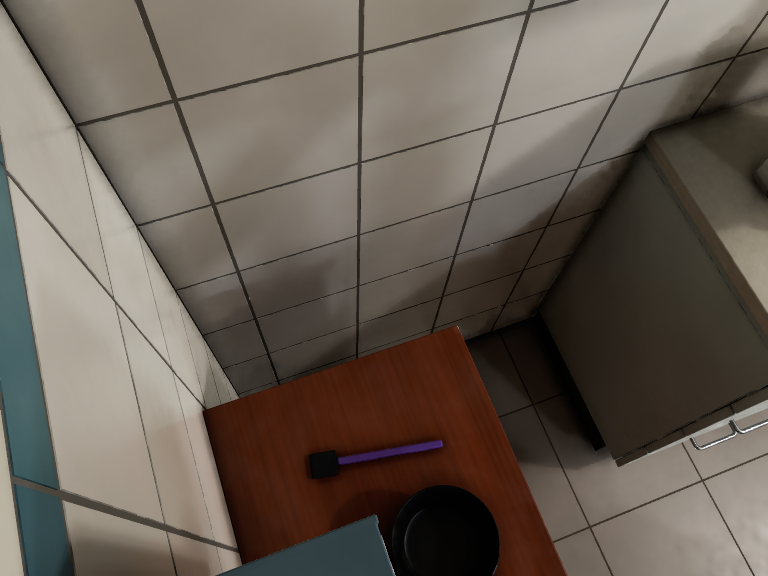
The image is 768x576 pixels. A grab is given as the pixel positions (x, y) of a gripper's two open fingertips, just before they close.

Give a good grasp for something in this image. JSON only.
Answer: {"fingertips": [[374, 444], [378, 468]]}

